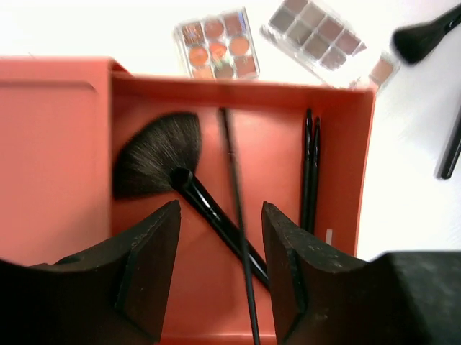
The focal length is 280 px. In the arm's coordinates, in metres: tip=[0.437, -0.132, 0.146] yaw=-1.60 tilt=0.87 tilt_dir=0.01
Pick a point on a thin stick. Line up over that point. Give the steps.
Thin stick: pixel (231, 154)
Where the gripper would land: (227, 198)
Error right in the picture ≈ 0.003 m
Error up in the picture ≈ 0.031 m
Picture right, in the arm's axes = (cos(yaw), sin(yaw)) = (cos(-1.60), sin(-1.60)) = (-0.029, -1.000)
Picture up, in the arm's axes = (-sin(yaw), cos(yaw)) = (1.000, -0.029)
Move = error right × picture right + error up × picture up = 0.003 × (-0.029, -1.000) + 0.031 × (1.000, -0.029) = (0.031, -0.004) m
Goal = tip + move = (0.437, -0.132) + (0.031, -0.004) = (0.468, -0.136) m
Distance to move = √(0.031² + (-0.004)²) = 0.031 m
Lined up before moving (within 0.02 m)? 0.031 ≥ 0.02, so no
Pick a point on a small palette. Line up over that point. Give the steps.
Small palette: pixel (217, 48)
Where the gripper would land: (227, 198)
Error right in the picture ≈ -0.013 m
Error up in the picture ≈ 0.139 m
Picture right, in the arm's axes = (cos(yaw), sin(yaw)) = (cos(-1.60), sin(-1.60)) = (-0.029, -1.000)
Picture up, in the arm's axes = (-sin(yaw), cos(yaw)) = (1.000, -0.029)
Move = error right × picture right + error up × picture up = -0.013 × (-0.029, -1.000) + 0.139 × (1.000, -0.029) = (0.139, 0.009) m
Goal = tip + move = (0.437, -0.132) + (0.139, 0.009) = (0.576, -0.123) m
Distance to move = √(0.139² + 0.009²) = 0.139 m
Lined up before moving (within 0.02 m)? 0.139 ≥ 0.02, so no
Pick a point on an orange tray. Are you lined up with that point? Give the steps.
Orange tray: pixel (65, 103)
Where the gripper would land: (227, 198)
Error right in the picture ≈ -0.074 m
Error up in the picture ≈ 0.052 m
Picture right, in the arm's axes = (cos(yaw), sin(yaw)) = (cos(-1.60), sin(-1.60)) = (-0.029, -1.000)
Picture up, in the arm's axes = (-sin(yaw), cos(yaw)) = (1.000, -0.029)
Move = error right × picture right + error up × picture up = -0.074 × (-0.029, -1.000) + 0.052 × (1.000, -0.029) = (0.054, 0.072) m
Goal = tip + move = (0.437, -0.132) + (0.054, 0.072) = (0.491, -0.060) m
Distance to move = √(0.054² + 0.072²) = 0.090 m
Lined up (within 0.02 m)? 0.090 ≥ 0.02, so no
